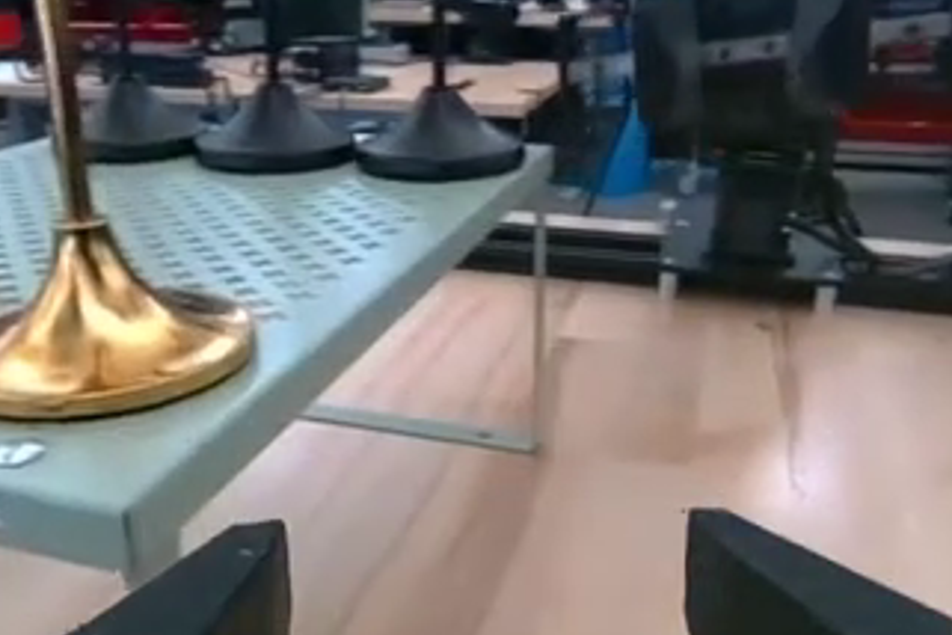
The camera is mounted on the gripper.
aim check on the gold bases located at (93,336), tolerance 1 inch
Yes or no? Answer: no
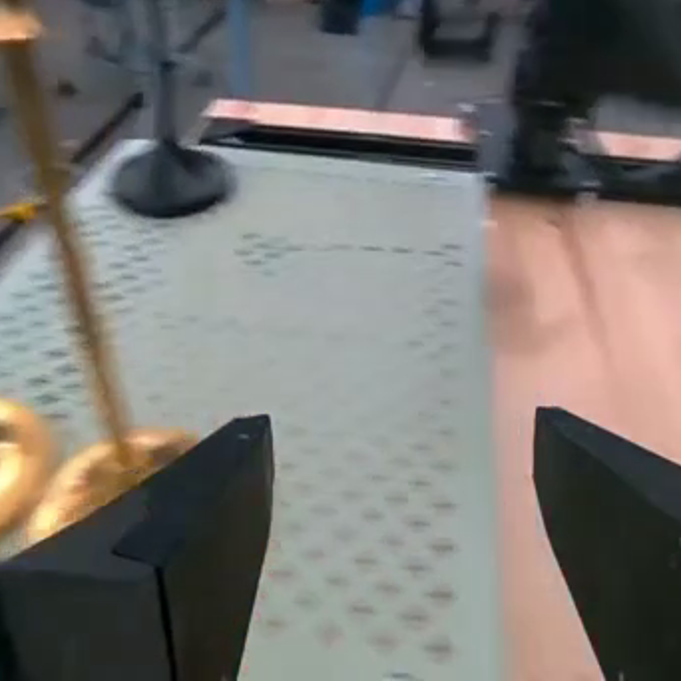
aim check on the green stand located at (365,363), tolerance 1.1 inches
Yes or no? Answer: no
